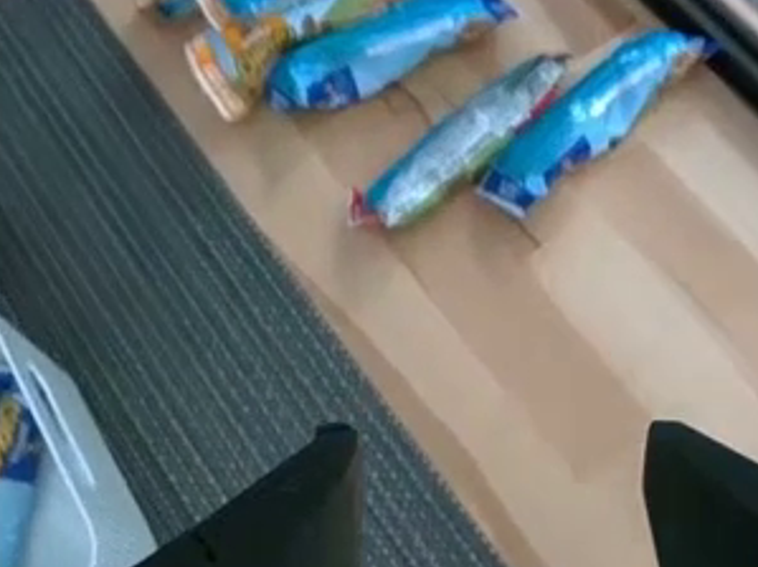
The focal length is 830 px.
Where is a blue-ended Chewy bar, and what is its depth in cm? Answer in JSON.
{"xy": [604, 105], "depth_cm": 38.1}
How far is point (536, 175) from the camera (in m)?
0.370
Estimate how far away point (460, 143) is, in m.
0.379
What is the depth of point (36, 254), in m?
0.394
